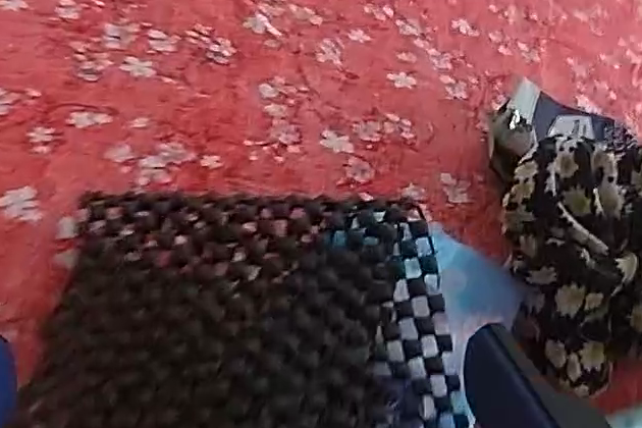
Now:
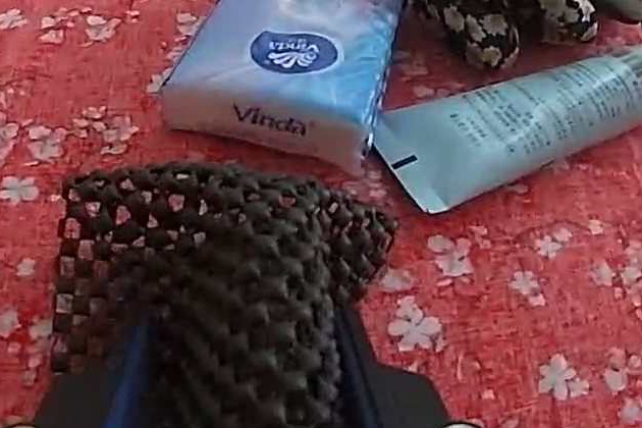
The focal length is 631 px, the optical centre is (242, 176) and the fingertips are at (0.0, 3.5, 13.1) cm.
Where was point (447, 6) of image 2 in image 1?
[554, 340]
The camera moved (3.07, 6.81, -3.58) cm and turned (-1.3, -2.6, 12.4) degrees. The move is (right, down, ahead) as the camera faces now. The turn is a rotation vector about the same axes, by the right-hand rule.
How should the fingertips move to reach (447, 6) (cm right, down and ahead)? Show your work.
Same point in image 1: (554, 340)
Lens distortion: too large to triangulate
Estimated depth ~ 17.3 cm
Right of the camera ~ 6.0 cm
Down from the camera ~ -5.0 cm
Offset = (right, down, depth) - fingertips = (6.0, -5.0, 17.3) - (0.0, 3.5, 13.1) = (6.0, -8.5, 4.2) cm
Would the fingertips close on that exact spot? no
